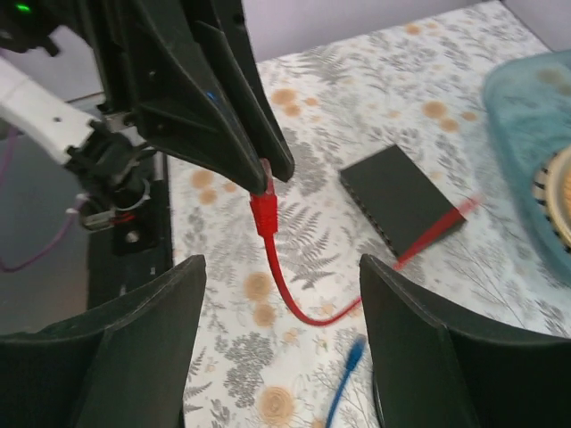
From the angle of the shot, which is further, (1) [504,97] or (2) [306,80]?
(2) [306,80]

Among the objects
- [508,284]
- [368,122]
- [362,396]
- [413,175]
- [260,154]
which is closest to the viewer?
[260,154]

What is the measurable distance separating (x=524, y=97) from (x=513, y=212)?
0.714ft

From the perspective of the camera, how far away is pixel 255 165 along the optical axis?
16.7 cm

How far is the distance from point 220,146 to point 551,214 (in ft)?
1.38

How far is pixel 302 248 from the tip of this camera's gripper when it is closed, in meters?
0.34

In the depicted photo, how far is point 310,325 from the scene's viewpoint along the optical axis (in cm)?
43.6

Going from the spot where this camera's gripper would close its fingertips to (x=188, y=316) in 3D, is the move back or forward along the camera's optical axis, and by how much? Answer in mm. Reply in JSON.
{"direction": "back", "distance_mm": 29}

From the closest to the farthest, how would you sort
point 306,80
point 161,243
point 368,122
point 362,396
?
point 362,396
point 161,243
point 368,122
point 306,80

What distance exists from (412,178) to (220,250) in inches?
11.47

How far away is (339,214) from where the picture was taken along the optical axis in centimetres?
51.0

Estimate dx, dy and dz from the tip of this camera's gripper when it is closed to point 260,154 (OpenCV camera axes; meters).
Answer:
(-0.012, -0.051, 0.030)

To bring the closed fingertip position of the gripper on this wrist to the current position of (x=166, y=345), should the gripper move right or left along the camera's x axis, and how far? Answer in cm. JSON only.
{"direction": "left", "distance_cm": 3.3}

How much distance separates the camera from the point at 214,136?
17.2 cm

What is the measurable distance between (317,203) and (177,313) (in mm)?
426

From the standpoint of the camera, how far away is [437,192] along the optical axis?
476 millimetres

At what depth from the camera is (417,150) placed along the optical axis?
0.55 meters

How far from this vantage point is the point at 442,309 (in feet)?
0.29

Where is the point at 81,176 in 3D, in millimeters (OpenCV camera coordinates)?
(-270, -54, 459)

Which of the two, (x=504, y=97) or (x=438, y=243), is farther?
(x=504, y=97)

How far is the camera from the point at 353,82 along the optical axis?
0.64m

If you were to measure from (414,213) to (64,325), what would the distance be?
17.64 inches

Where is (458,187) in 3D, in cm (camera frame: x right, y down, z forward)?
(24.9, -4.4, 50.3)

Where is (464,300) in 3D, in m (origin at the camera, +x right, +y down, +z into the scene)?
(0.218, 0.101, 0.425)

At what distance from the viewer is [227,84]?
174mm

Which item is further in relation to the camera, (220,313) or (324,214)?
(324,214)

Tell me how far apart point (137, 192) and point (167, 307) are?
488mm
